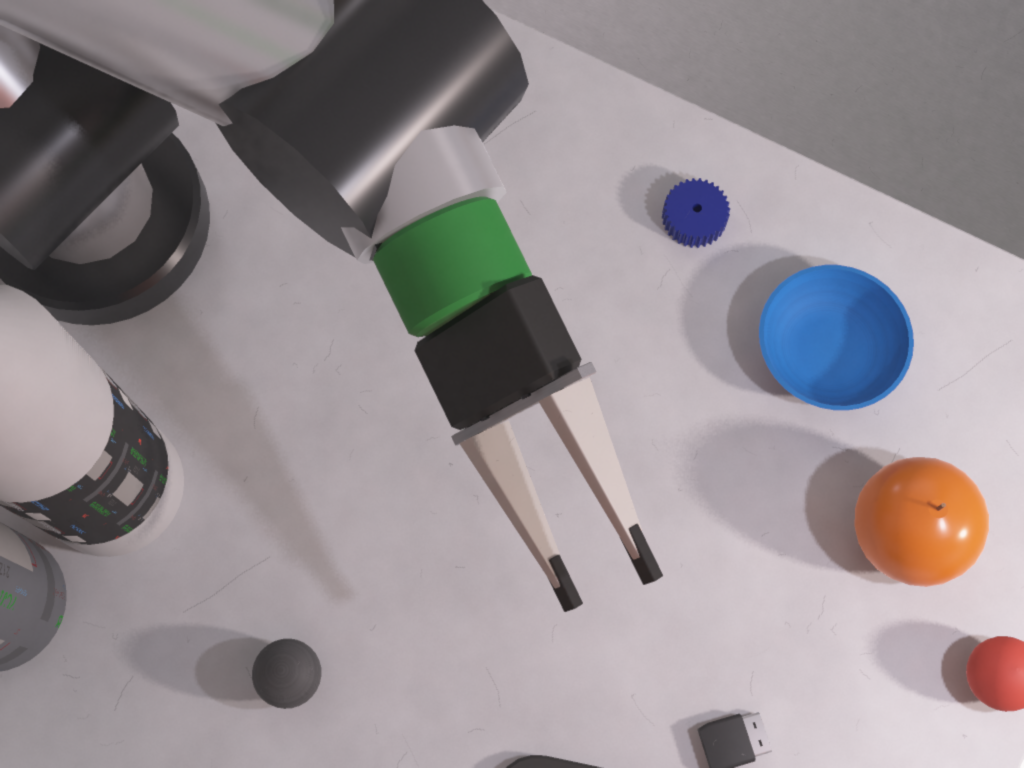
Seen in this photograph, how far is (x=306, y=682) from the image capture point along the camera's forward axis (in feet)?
2.554

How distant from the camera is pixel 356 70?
64.0cm

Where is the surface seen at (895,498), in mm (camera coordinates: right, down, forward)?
(218, 65, 777)

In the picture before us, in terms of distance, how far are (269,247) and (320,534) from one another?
194 mm

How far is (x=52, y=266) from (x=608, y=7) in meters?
1.090

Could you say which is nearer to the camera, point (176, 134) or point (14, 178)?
point (14, 178)

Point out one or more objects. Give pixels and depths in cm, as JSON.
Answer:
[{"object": "ball", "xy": [286, 673], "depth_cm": 77.3}]

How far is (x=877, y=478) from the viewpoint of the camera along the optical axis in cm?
79.6

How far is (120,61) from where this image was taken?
2.134 feet

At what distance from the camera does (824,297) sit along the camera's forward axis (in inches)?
34.36

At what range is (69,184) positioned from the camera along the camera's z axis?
2.429 ft

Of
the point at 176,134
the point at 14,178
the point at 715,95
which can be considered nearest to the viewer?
the point at 14,178

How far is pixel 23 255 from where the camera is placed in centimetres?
74.3

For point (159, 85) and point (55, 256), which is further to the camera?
point (55, 256)

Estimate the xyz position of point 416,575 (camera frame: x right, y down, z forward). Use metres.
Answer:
(-0.058, 0.116, 0.829)

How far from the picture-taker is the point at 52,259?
0.853 m

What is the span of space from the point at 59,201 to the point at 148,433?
0.136m

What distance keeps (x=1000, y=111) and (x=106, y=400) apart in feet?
4.491
